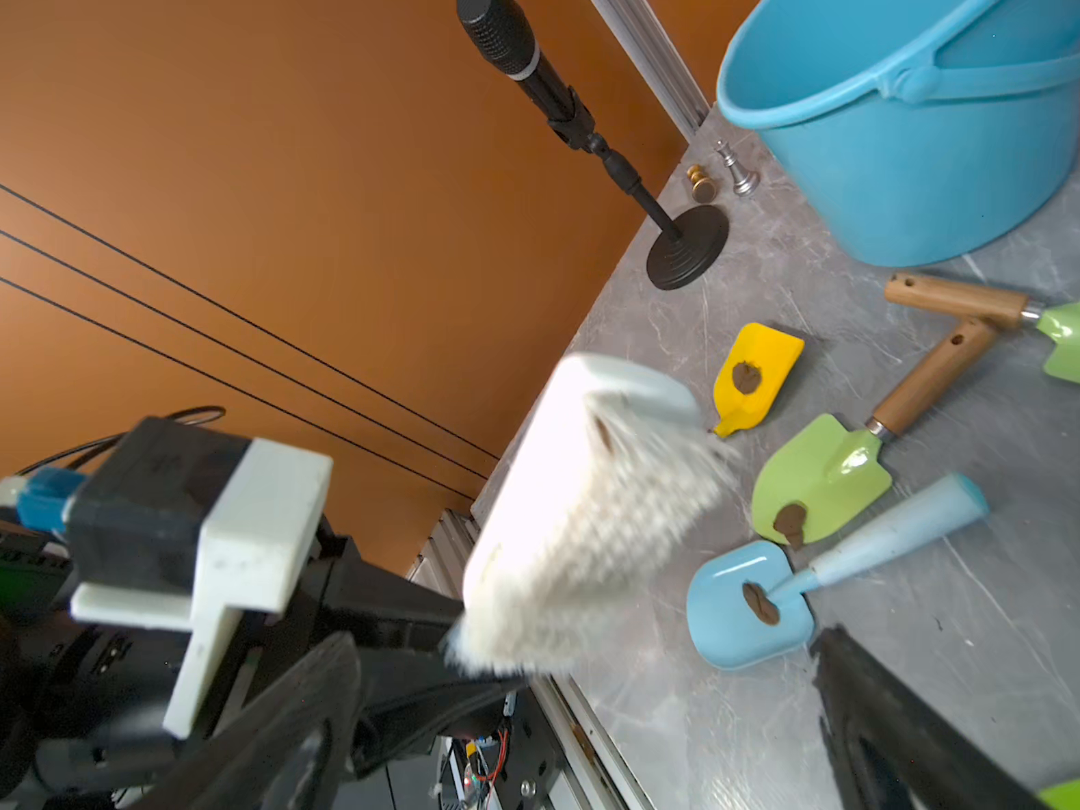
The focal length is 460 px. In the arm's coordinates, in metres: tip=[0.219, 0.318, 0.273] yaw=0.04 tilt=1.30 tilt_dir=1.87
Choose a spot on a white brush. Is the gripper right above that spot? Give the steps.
White brush: at (586, 505)
Where the gripper would land: (934, 772)
Error right in the picture ≈ 0.017 m (measured in the arm's xy plane; from this camera angle, the point appears left of the landing spot)
Error up in the picture ≈ 0.018 m
Picture right, in the arm's axes = (cos(yaw), sin(yaw)) = (cos(0.04), sin(0.04)) = (0.999, 0.040)
Picture up, in the arm's axes = (-sin(yaw), cos(yaw)) = (-0.040, 0.999)
Move = error right * picture right + error up * picture up = 0.017 * (0.999, 0.040) + 0.018 * (-0.040, 0.999) = (0.016, 0.019) m
Target = tip + move = (0.219, 0.318) + (0.016, 0.019) = (0.235, 0.337) m
Distance to move = sqrt(0.016^2 + 0.019^2) = 0.025 m
Lined up (within 0.02 m)? 0.025 >= 0.02, so no
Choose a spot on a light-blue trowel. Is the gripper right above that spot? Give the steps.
Light-blue trowel: at (747, 605)
Where the gripper would land: (934, 772)
Error right in the picture ≈ -0.076 m
Error up in the picture ≈ 0.093 m
Picture right, in the arm's axes = (cos(yaw), sin(yaw)) = (cos(0.04), sin(0.04)) = (0.999, 0.040)
Picture up, in the arm's axes = (-sin(yaw), cos(yaw)) = (-0.040, 0.999)
Move = error right * picture right + error up * picture up = -0.076 * (0.999, 0.040) + 0.093 * (-0.040, 0.999) = (-0.080, 0.090) m
Target = tip + move = (0.219, 0.318) + (-0.080, 0.090) = (0.139, 0.408) m
Distance to move = sqrt((-0.080)^2 + 0.090^2) = 0.120 m
Lined up (within 0.02 m)? 0.120 >= 0.02, so no
